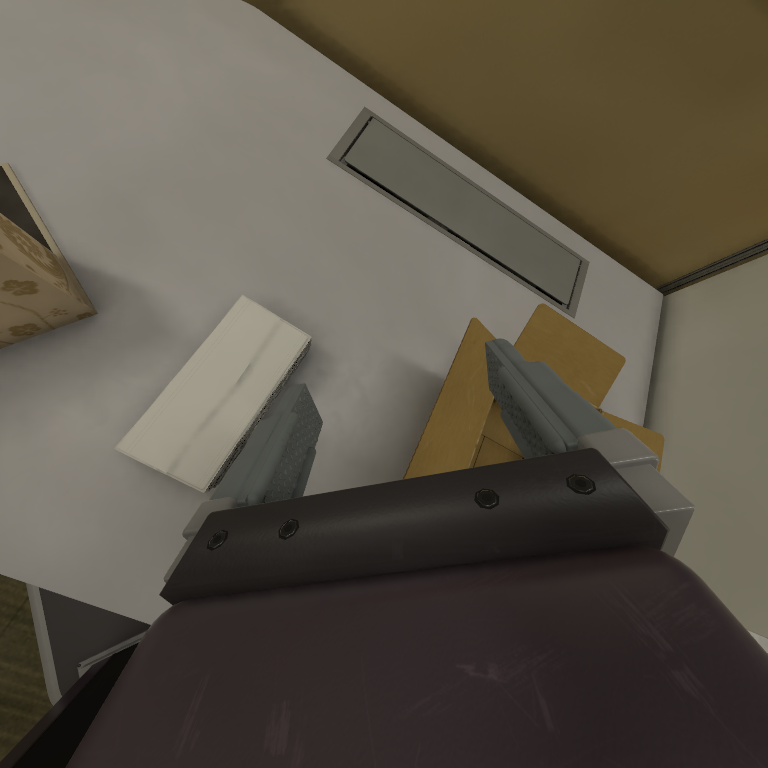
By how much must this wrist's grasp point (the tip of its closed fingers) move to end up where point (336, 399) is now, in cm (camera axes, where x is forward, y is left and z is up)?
(22.3, 7.0, -2.0)

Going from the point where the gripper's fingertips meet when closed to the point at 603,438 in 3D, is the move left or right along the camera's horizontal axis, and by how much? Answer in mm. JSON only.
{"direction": "right", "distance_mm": 49}

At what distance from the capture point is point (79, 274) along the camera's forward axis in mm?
326

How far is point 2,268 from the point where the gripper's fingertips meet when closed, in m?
0.339

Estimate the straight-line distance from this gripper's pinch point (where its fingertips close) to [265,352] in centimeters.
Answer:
22.0

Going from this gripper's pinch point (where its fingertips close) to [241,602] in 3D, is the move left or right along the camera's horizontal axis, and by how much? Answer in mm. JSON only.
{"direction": "left", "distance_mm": 33}

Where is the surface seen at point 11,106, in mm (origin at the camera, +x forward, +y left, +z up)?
(341, 449, 334)

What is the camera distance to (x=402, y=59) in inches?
18.66

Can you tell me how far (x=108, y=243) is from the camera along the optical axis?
34.0 centimetres

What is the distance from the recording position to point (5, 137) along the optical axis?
0.333m

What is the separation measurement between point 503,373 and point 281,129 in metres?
0.543

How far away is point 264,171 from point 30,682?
1398 mm

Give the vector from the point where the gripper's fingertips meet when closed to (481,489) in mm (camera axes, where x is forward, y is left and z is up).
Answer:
(-94, -13, -21)

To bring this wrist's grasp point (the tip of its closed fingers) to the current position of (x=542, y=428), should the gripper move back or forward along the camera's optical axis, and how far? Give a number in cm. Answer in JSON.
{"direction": "back", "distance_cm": 6.9}

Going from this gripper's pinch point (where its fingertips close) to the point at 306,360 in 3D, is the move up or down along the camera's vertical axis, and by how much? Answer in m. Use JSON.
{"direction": "up", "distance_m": 0.032}

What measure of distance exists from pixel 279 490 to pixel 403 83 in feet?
2.294

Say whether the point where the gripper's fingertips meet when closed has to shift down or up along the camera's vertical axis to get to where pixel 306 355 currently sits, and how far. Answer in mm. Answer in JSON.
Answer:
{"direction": "up", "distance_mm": 39}

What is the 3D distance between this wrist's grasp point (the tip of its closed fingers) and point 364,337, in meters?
0.262

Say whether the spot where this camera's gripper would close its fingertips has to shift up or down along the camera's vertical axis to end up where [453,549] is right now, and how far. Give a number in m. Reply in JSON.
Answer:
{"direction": "down", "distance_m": 0.029}

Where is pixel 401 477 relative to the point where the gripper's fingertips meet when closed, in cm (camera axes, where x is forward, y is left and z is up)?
(22.6, -1.6, -12.4)
